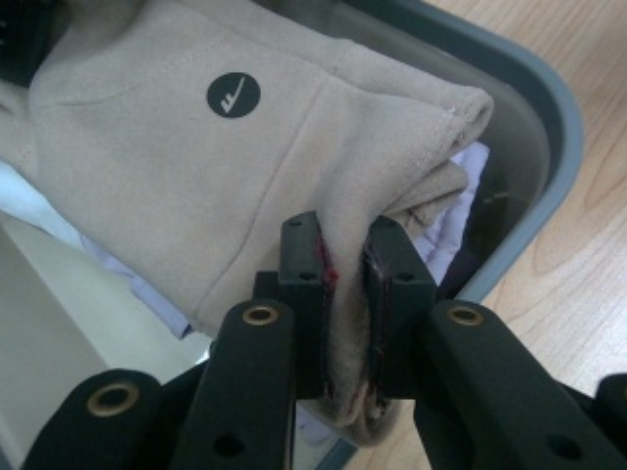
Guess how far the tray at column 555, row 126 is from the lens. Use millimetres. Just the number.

121

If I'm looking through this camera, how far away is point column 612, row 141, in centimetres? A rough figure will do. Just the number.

20

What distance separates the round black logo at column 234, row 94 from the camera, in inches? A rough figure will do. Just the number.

6

